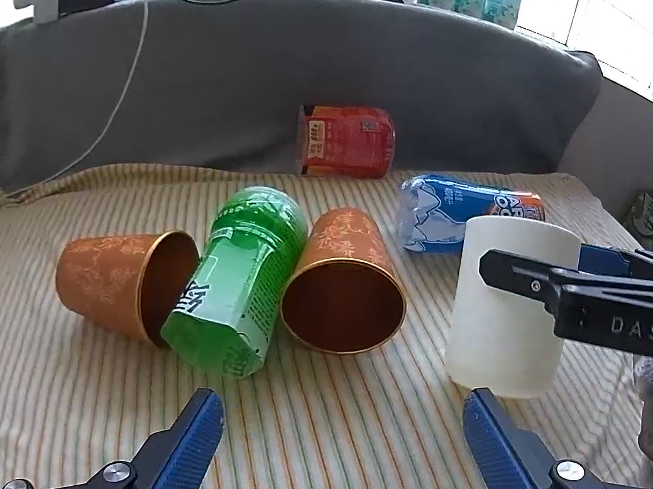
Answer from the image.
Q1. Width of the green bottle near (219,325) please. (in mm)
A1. 50

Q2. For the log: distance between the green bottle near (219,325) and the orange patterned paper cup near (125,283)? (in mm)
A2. 61

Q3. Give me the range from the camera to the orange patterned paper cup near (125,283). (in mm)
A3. 185

